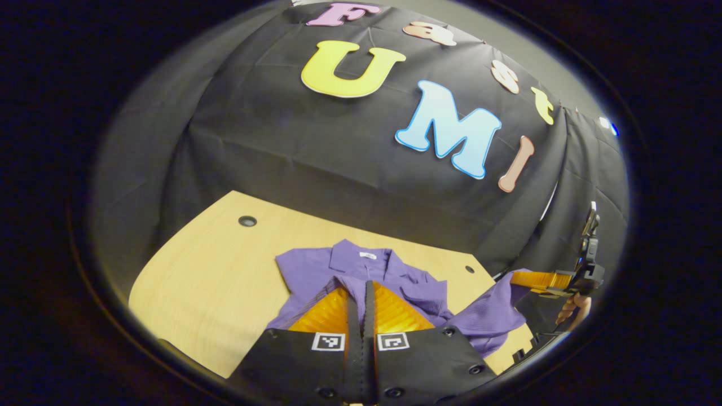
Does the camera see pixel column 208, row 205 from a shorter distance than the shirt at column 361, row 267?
no

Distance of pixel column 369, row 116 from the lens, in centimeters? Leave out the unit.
54.4

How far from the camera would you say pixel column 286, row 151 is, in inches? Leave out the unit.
22.9

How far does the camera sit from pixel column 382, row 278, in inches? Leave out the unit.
17.5

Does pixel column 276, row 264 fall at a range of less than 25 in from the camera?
yes

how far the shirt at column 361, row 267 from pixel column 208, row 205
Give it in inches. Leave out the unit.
31.8

